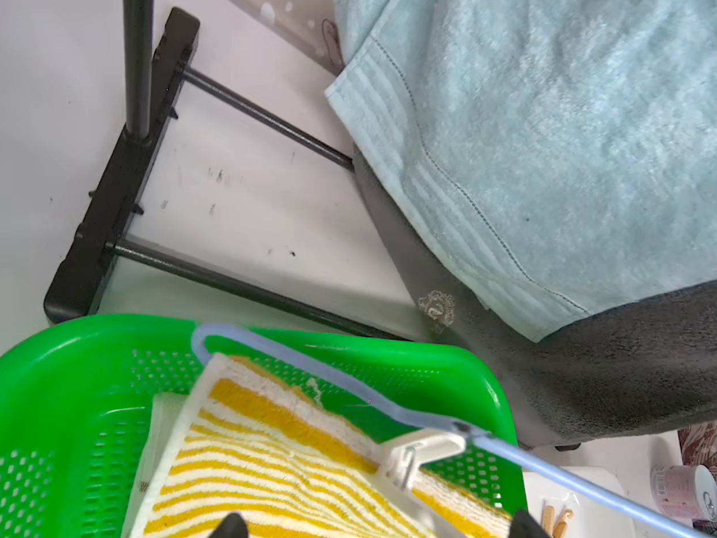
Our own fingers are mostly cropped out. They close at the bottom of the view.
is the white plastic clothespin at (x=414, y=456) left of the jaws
no
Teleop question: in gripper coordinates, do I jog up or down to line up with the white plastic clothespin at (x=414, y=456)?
For pointing at the white plastic clothespin at (x=414, y=456), the required vertical shift in the gripper frame is down.
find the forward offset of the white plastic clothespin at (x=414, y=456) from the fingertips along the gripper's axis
The white plastic clothespin at (x=414, y=456) is 4.5 centimeters ahead.
